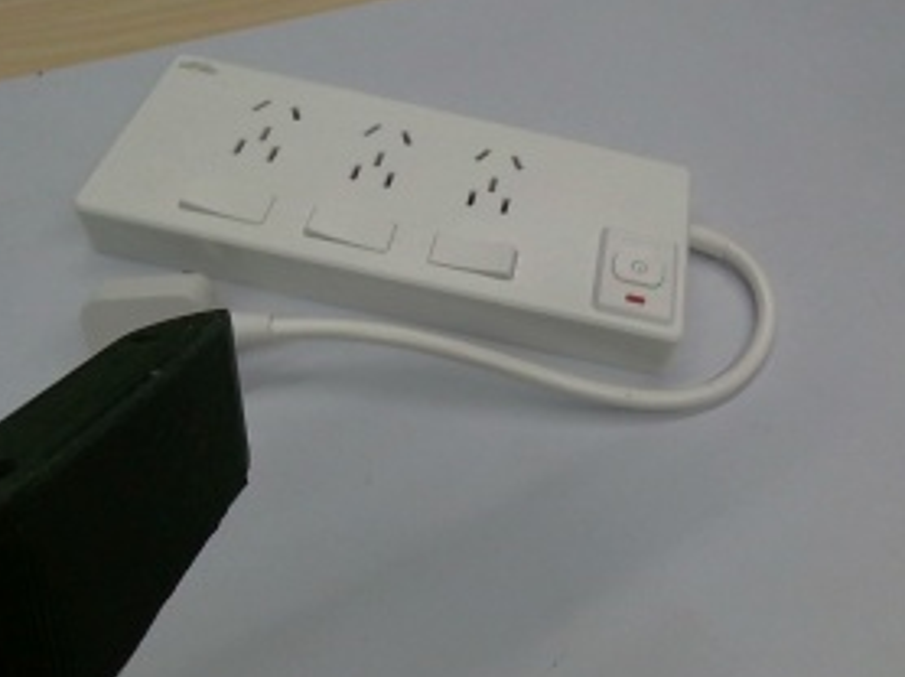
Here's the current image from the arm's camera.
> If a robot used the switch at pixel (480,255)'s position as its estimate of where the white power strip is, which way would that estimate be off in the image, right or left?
Right.
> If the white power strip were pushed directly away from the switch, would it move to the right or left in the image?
Left.
